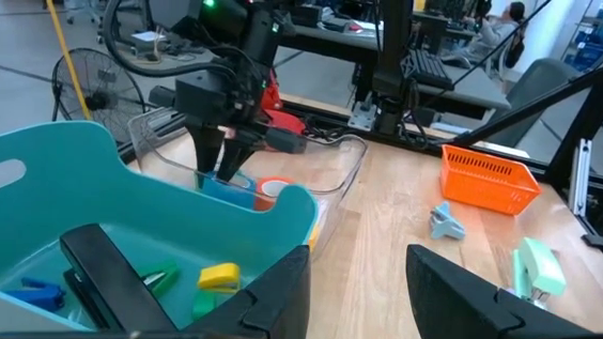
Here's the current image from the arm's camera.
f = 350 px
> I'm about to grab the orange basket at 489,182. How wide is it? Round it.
Somewhere near 15 cm.
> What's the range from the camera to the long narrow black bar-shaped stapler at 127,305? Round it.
Somewhere near 27 cm.
